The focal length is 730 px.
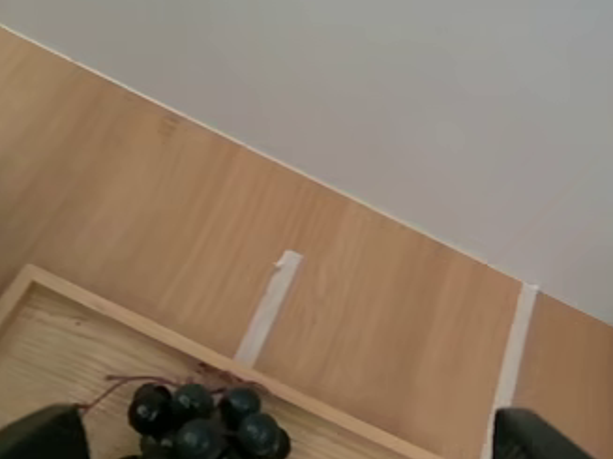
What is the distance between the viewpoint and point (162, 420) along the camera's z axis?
363 millimetres

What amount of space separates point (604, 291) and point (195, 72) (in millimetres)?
307

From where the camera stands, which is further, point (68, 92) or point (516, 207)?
point (68, 92)

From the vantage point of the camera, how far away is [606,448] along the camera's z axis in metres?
0.46

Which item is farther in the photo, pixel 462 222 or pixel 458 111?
pixel 462 222

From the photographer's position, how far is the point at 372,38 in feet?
1.26

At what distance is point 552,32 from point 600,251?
17.3 cm

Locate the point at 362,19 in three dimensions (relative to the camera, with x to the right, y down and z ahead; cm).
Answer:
(3.0, -10.9, 37.6)

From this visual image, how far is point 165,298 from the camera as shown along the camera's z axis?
44.1 cm

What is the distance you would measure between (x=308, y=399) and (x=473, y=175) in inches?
6.58

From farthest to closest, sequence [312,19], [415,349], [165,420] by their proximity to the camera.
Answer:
[415,349], [312,19], [165,420]

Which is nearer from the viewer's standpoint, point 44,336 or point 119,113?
point 44,336

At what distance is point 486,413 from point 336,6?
26.5 centimetres

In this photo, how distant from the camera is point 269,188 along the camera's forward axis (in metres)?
0.49

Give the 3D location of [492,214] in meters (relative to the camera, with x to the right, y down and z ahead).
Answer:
(0.121, -0.010, 0.464)

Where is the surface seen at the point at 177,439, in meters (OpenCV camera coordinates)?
(-0.059, 0.097, 0.339)

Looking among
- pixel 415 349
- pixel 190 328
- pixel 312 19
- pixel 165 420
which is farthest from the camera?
pixel 415 349

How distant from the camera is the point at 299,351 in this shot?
0.45 meters

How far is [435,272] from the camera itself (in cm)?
49.5

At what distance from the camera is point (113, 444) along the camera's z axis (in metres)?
0.39

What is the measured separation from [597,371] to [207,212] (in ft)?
0.94

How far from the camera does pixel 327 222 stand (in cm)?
49.3

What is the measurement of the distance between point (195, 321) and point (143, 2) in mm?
188
